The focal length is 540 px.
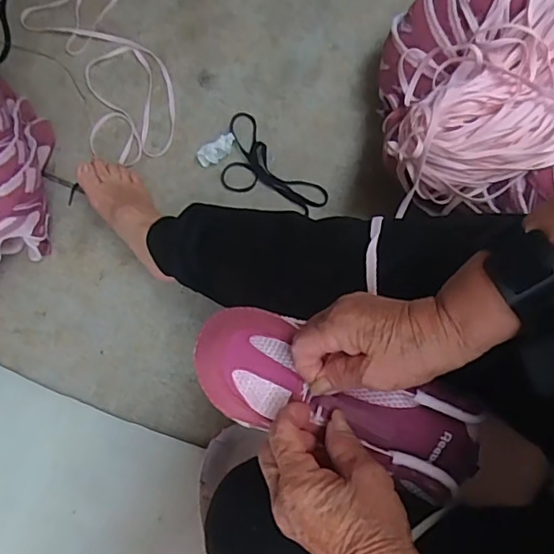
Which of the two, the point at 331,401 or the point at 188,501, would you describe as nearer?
the point at 331,401

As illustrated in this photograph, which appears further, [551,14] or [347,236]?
[551,14]

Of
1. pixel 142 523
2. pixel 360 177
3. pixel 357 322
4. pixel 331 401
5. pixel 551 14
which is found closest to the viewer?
pixel 357 322

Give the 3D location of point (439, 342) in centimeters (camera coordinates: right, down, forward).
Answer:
(9.6, 3.9, 32.1)

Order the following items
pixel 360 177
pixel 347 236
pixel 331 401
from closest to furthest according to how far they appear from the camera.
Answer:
1. pixel 331 401
2. pixel 347 236
3. pixel 360 177

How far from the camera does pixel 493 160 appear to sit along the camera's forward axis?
59.7 centimetres

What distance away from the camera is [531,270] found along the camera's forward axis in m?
0.294

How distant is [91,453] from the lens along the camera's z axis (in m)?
0.724

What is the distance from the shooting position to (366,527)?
29.5 centimetres

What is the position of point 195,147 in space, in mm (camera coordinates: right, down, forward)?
(-128, -203, 852)

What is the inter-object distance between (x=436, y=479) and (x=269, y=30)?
0.747 meters

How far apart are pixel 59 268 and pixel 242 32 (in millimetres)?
470

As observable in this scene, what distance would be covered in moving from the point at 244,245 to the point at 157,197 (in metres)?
0.289

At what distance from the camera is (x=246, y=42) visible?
873 millimetres

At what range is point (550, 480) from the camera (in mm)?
374

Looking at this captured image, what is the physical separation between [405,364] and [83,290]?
59.0 cm

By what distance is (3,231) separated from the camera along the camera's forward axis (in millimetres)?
703

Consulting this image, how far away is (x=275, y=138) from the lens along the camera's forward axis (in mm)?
829

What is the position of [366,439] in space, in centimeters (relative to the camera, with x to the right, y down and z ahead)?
(6.1, 11.0, 36.8)

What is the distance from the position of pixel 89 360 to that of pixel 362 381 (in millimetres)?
534

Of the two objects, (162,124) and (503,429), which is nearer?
(503,429)

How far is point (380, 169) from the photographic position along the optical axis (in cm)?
81.9

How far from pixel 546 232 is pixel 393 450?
0.172 metres
